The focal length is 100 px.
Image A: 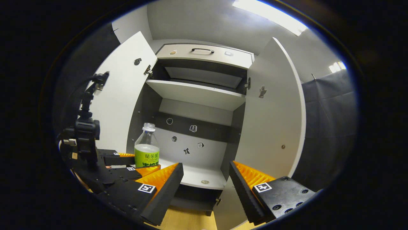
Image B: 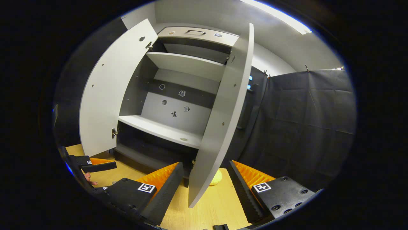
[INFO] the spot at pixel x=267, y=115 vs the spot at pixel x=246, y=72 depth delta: 780 millimeters.
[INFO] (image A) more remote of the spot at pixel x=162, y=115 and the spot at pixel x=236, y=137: The spot at pixel x=162, y=115.
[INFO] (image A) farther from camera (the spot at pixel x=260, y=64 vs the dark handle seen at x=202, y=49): The dark handle seen at x=202, y=49.
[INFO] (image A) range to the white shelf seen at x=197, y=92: 451 millimeters.
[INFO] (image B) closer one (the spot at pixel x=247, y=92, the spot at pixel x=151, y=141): The spot at pixel x=151, y=141.
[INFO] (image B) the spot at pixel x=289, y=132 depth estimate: 666 millimeters.
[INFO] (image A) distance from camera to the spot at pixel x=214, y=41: 1355 millimeters.
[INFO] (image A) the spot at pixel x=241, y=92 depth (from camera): 491 millimeters.
